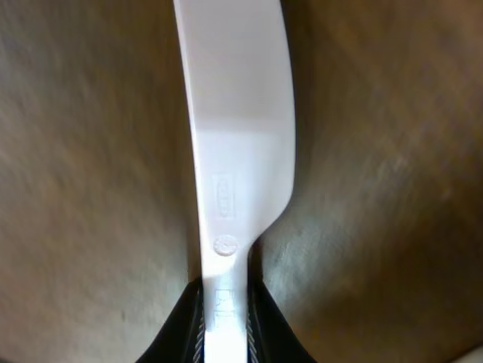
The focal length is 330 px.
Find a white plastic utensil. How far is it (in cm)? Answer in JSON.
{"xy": [231, 29], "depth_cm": 6.1}
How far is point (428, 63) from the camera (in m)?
0.065
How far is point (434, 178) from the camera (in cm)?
7.7
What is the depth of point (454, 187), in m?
0.078
